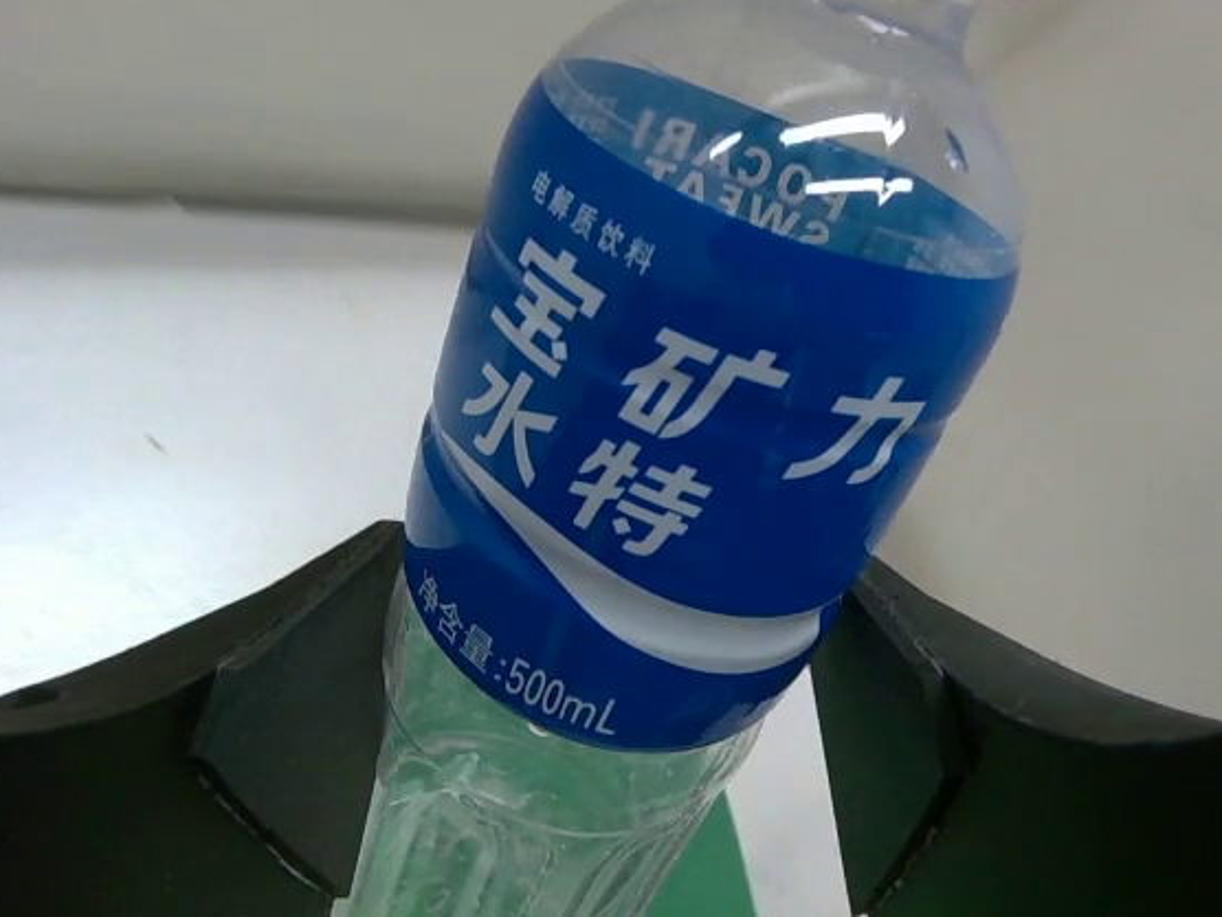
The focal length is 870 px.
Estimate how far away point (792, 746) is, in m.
0.075
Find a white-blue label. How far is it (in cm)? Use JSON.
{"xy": [713, 350], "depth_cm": 8.2}
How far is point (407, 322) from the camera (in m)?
0.672
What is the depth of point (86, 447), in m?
0.509
